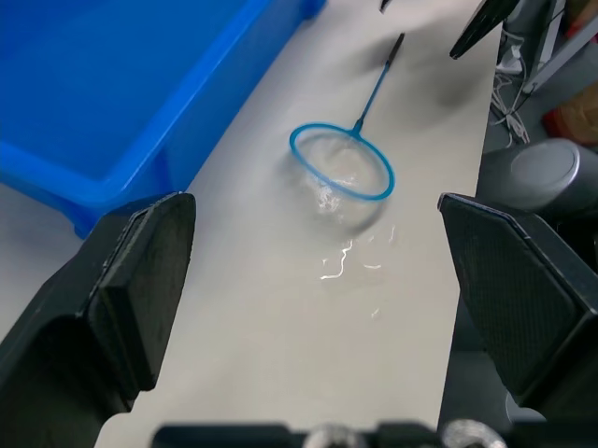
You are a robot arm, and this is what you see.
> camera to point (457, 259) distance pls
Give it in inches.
In camera coordinates, point (457, 259) has a depth of 3.5 inches.
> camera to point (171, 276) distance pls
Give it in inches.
In camera coordinates, point (171, 276) has a depth of 3.1 inches.
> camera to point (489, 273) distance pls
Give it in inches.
In camera coordinates, point (489, 273) has a depth of 3.0 inches.
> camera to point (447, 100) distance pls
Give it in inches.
In camera coordinates, point (447, 100) has a depth of 12.2 inches.
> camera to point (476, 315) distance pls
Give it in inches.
In camera coordinates, point (476, 315) has a depth of 3.2 inches.
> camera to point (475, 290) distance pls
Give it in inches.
In camera coordinates, point (475, 290) has a depth of 3.2 inches.
